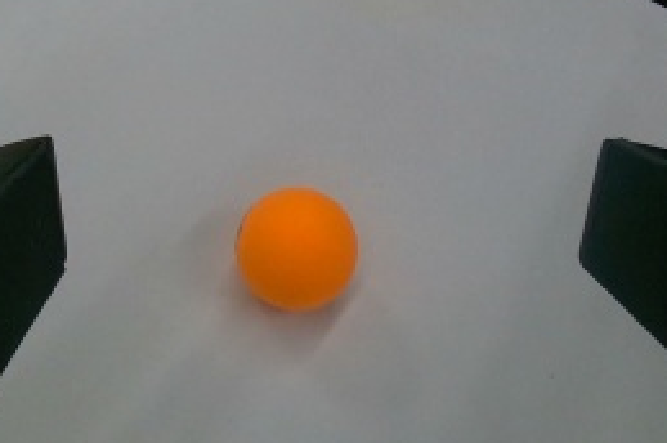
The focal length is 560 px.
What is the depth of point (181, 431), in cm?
16.6
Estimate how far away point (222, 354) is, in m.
0.182
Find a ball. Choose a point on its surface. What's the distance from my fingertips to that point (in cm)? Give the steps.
Where the fingertips would meet: pixel (312, 162), depth ≈ 11.2 cm
Ball: pixel (297, 245), depth ≈ 17.2 cm
Ahead = object depth − fingertip depth = 17.2 − 11.2 = 6.0 cm
Right of the fingertips ≈ 0.1 cm
Down from the fingertips ≈ 2.7 cm
Distance = √(ahead² + right² + down²) = √(6.0² + 0.1² + 2.7²) = 6.6 cm
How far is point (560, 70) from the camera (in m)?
0.294
